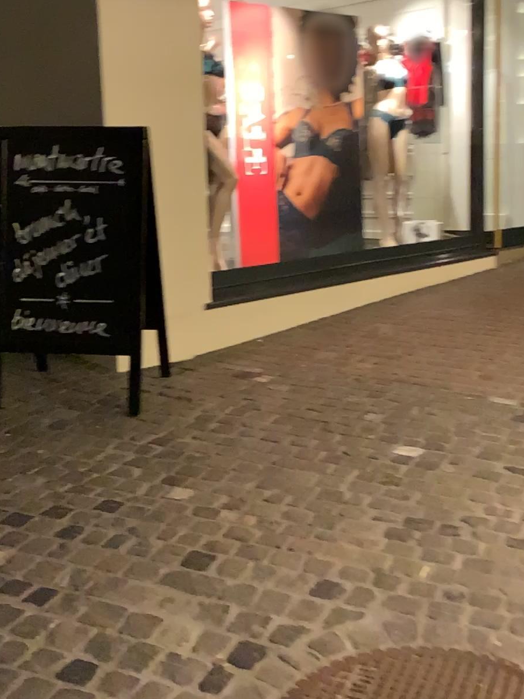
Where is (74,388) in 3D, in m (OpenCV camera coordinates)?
(-0.87, 0.18, 4.31)

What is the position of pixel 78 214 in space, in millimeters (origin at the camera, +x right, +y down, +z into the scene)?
(-790, -585, 3951)

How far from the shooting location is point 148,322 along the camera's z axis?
183 inches

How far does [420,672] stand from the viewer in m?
2.23

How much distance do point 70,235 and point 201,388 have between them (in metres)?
0.95

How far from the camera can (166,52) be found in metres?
4.62

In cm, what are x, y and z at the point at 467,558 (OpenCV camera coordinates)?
(59, 60, 274)

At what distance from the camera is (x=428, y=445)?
141 inches

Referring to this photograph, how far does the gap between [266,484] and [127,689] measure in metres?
1.16

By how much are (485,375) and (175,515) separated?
1.99 m

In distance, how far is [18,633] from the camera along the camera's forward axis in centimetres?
240

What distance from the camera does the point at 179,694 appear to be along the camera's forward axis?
2.18 meters

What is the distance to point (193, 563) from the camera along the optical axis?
2.73m

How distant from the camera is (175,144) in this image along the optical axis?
186 inches

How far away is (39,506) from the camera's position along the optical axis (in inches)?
122
